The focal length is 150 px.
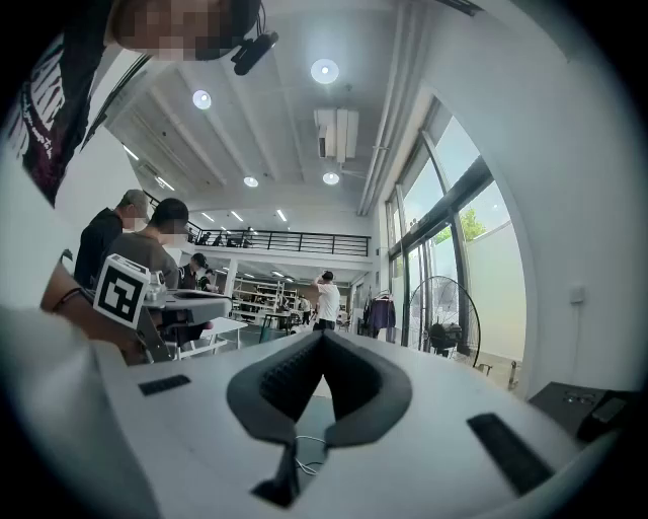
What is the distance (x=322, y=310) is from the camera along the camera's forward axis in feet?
7.830

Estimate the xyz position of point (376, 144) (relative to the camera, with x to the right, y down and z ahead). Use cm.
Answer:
(125.7, -261.9, 295.6)

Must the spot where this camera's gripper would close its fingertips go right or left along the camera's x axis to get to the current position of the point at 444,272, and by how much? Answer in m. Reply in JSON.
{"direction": "right", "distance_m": 1.773}

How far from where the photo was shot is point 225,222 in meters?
6.061

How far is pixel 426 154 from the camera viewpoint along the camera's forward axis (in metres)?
2.196

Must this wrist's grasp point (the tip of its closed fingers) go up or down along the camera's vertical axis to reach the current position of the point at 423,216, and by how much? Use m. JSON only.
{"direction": "up", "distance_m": 0.770}

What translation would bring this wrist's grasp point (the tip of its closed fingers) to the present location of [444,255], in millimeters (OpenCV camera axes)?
(1806, -77, 1774)

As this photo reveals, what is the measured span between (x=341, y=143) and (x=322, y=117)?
0.843 meters

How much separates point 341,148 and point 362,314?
4.747 m

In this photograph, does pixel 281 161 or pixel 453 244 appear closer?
pixel 453 244

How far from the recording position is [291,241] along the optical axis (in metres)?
5.616

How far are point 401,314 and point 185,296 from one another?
145.38 inches

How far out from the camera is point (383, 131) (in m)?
2.617

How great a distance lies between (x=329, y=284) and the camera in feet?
8.241

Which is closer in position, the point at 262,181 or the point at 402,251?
the point at 402,251

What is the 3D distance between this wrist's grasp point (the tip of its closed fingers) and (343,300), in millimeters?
6435

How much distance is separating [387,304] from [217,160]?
7.099 m

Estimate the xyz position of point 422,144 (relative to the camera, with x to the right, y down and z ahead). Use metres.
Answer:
(2.005, -2.250, 2.297)

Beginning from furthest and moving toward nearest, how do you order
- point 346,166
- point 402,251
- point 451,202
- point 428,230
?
point 346,166 > point 402,251 > point 428,230 > point 451,202

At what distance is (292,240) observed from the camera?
5.635 m

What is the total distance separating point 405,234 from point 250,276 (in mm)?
5766

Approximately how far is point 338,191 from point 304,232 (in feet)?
6.696

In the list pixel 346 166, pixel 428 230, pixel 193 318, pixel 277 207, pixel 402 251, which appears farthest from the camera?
pixel 277 207

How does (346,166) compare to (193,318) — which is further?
(346,166)

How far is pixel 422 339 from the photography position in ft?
6.746

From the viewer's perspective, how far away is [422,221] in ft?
7.717

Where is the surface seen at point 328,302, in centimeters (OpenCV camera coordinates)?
(10.7, 71.9, 238.3)
